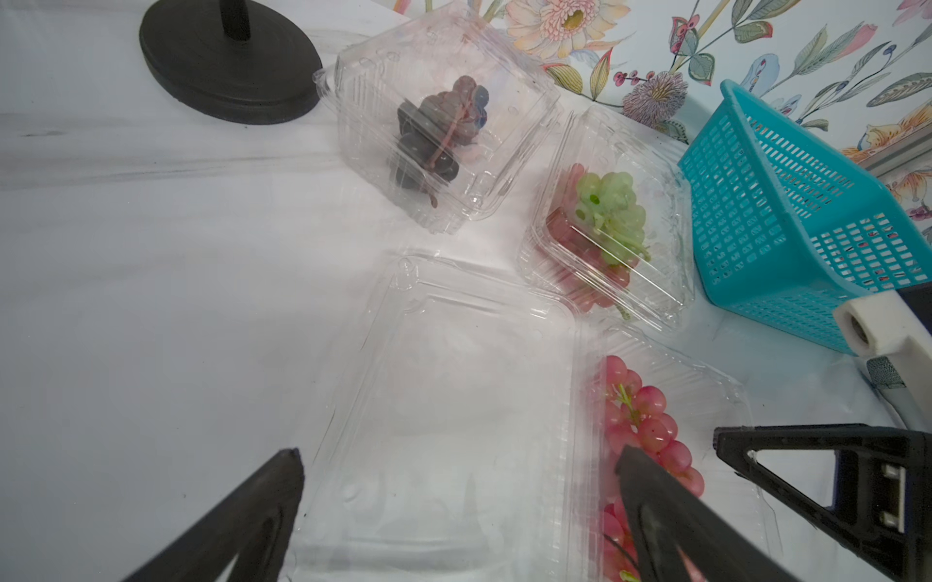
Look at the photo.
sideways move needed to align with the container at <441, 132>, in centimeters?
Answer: It's 1.3 centimeters to the left.
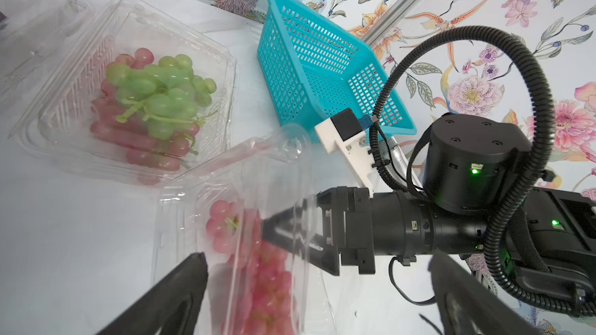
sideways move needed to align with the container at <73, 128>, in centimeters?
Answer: It's 21.9 centimeters to the left.
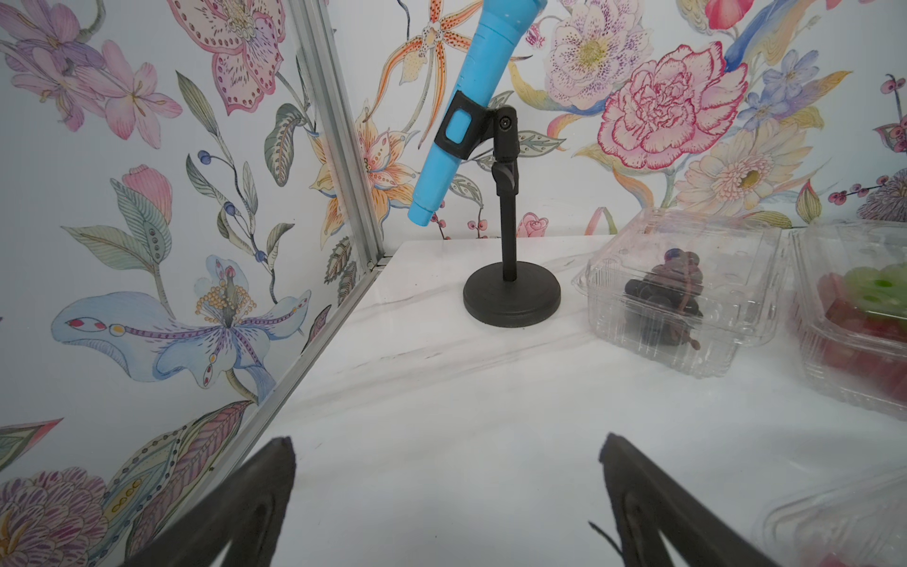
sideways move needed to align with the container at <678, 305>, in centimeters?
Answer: It's 17.4 centimeters to the right.
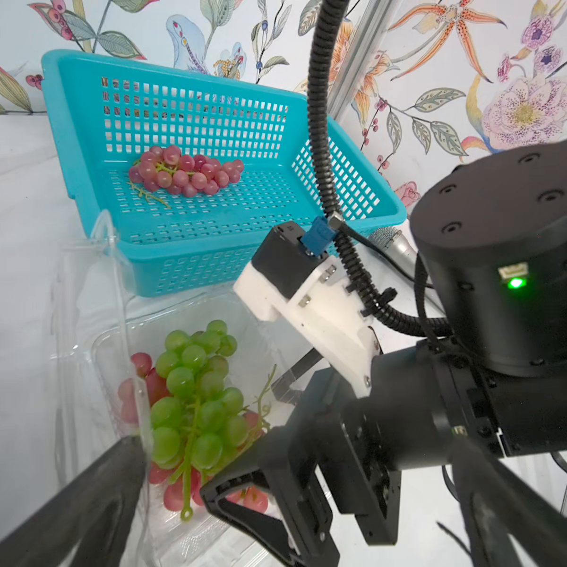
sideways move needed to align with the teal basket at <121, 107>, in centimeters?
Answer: It's 20.1 centimeters to the left.
